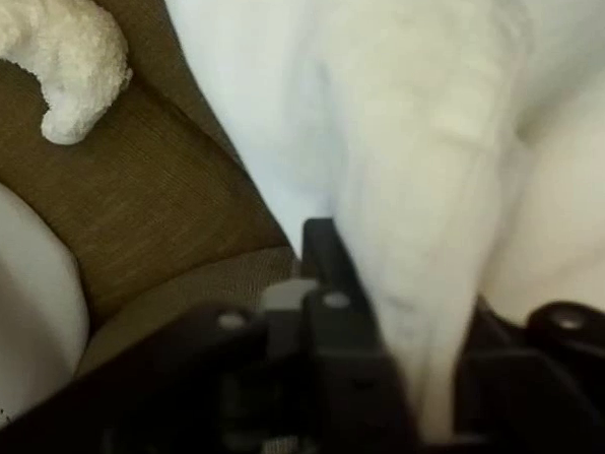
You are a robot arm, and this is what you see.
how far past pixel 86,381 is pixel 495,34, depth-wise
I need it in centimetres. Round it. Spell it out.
Five centimetres
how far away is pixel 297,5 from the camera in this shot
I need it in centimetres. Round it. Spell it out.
Sixteen centimetres
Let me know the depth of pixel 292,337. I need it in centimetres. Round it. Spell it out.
Twelve centimetres
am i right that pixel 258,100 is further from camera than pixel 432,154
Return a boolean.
True
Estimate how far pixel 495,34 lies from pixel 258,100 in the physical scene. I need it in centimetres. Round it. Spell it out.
Five centimetres
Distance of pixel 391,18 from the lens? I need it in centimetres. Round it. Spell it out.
Fifteen centimetres
